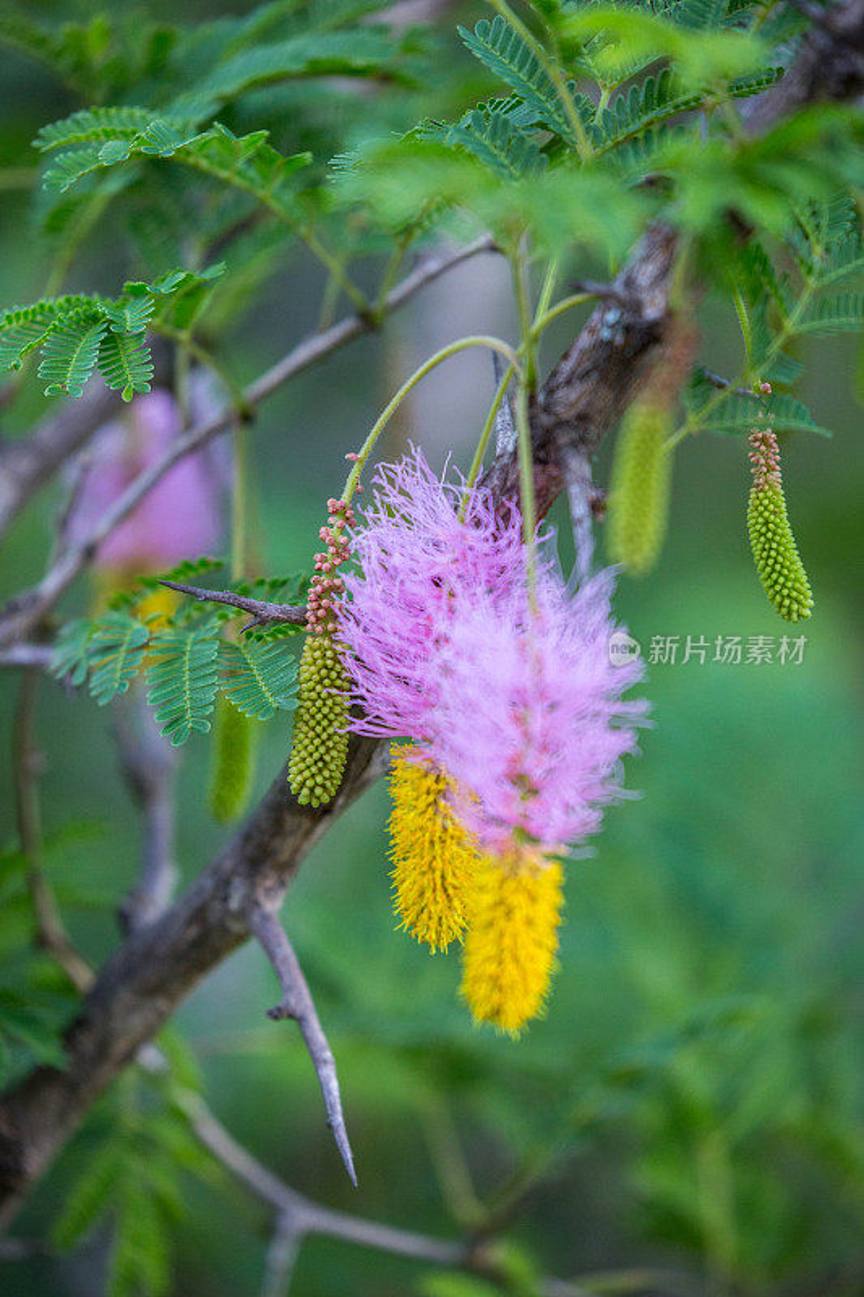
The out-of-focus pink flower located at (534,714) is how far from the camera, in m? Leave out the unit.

0.175

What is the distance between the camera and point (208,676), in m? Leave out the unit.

0.201

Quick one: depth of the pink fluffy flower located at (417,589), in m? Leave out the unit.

0.188

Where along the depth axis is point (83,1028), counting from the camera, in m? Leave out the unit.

0.257

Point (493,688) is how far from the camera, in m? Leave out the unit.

0.176

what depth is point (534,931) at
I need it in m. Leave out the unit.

0.174

